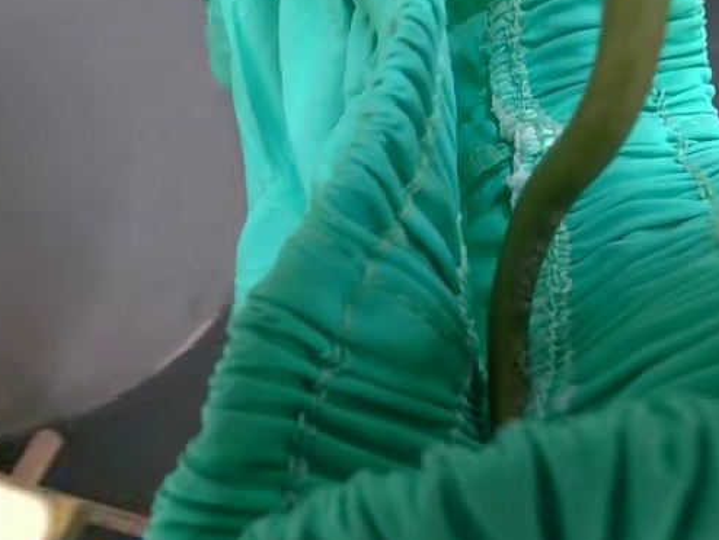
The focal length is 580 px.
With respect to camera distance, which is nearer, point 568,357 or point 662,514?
point 662,514

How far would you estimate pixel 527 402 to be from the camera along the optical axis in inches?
3.54

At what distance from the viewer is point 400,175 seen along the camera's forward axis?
85 mm

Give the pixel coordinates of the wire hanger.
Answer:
(571, 150)

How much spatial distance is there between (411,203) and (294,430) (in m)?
0.037

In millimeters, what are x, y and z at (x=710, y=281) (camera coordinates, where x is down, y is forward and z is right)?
(2, 84, 53)

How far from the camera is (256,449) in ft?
0.239

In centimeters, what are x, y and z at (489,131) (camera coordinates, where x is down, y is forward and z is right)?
(-2.9, 11.8, 2.7)

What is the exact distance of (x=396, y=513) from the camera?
0.063 meters

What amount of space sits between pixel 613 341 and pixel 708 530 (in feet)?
0.102

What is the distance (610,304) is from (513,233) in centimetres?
1.9

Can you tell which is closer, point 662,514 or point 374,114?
point 662,514

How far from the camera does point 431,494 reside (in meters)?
0.063

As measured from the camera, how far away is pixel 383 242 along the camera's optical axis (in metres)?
0.083

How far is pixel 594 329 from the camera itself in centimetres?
8.9

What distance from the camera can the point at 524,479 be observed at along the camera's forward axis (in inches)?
2.42

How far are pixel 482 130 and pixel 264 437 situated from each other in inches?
3.06
